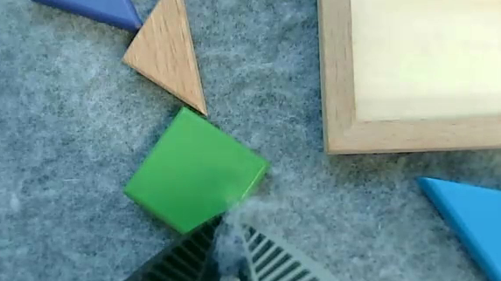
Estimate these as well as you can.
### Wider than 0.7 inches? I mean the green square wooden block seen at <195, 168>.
yes

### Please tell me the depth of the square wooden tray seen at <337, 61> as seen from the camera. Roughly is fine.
5 inches, roughly.

